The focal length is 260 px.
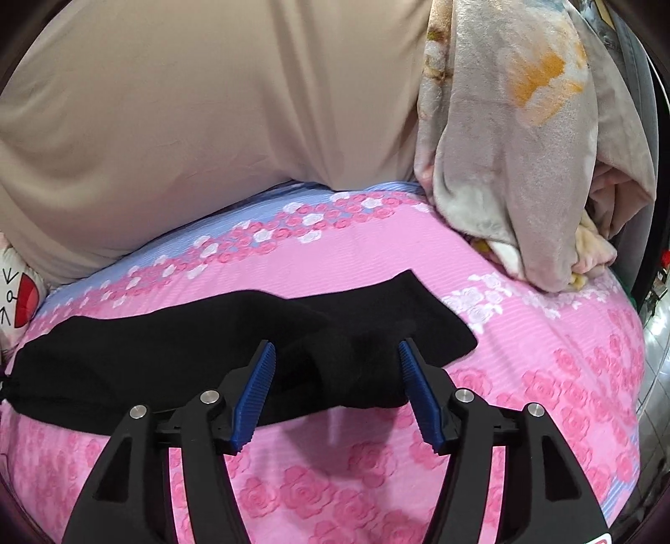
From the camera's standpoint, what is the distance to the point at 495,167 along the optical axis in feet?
0.93

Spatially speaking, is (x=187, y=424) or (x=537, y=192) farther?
(x=537, y=192)

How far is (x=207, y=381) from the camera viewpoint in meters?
0.21

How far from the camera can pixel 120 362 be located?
9.07 inches

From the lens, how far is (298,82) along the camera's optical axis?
324 millimetres

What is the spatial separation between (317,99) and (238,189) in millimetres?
223

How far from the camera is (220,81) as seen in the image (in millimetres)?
284

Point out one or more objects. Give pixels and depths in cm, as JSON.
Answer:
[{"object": "beige curtain", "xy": [188, 104], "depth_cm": 29.1}, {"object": "pink rose-print bedsheet", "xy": [418, 481], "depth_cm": 12.9}, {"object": "black pants", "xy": [235, 347], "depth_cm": 23.7}]

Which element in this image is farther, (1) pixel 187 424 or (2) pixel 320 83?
(2) pixel 320 83

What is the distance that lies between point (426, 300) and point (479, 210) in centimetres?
19.3

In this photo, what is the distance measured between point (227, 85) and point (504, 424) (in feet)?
1.58

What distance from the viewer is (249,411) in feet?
0.26

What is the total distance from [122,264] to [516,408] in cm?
74.6

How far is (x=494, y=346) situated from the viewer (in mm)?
196

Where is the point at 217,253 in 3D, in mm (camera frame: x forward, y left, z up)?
(400, 197, 50)

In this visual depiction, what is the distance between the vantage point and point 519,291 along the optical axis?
257 millimetres

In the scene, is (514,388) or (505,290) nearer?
(514,388)

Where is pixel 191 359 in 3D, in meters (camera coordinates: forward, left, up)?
(0.232, 0.149, -0.080)
